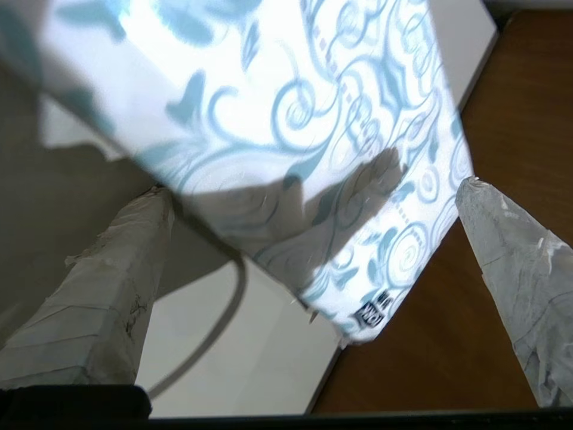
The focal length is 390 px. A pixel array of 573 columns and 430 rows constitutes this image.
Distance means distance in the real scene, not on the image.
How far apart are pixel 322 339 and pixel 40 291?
0.141 m

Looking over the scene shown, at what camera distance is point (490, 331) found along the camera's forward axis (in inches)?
7.32

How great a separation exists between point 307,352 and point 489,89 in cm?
16.9

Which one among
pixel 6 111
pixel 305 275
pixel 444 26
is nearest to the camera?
pixel 6 111

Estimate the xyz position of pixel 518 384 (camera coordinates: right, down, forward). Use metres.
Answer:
(0.106, 0.077, 0.174)

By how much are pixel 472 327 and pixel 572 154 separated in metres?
0.093

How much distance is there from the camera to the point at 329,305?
0.127m

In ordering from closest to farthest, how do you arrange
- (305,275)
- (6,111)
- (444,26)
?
(6,111), (305,275), (444,26)

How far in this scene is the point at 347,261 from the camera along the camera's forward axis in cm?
12.6

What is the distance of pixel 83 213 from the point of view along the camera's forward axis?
4.14 inches

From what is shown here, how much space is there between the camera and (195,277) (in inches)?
5.42

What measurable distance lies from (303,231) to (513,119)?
145 millimetres

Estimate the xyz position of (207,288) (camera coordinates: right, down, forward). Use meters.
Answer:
(-0.029, 0.027, 0.142)

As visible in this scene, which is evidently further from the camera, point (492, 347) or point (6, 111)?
point (492, 347)

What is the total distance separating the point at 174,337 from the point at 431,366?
134 mm

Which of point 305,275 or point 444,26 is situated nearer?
point 305,275

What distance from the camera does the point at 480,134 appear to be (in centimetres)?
20.3

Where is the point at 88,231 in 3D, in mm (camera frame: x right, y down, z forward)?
(-56, 5, 108)

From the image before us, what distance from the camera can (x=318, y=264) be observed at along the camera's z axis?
0.119 m

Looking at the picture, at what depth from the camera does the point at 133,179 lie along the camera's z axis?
0.358ft

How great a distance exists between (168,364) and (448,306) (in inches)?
5.57

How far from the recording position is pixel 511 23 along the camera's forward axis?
20.4cm

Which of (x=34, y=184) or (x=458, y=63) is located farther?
(x=458, y=63)
